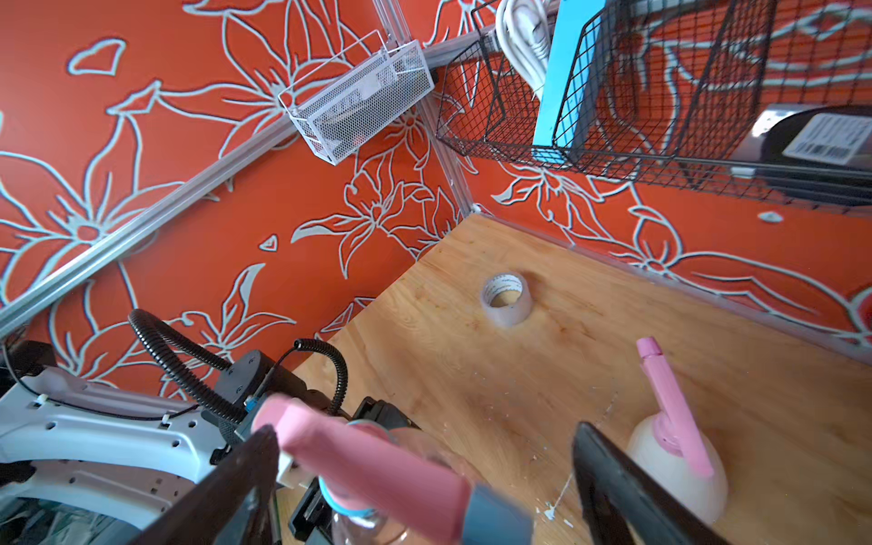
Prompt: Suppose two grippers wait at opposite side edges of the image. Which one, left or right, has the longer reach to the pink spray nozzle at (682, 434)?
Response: left

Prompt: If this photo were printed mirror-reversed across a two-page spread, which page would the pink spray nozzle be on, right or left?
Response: left

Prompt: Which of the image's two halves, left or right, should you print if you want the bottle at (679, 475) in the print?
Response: right

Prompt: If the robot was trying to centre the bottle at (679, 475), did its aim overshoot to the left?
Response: yes

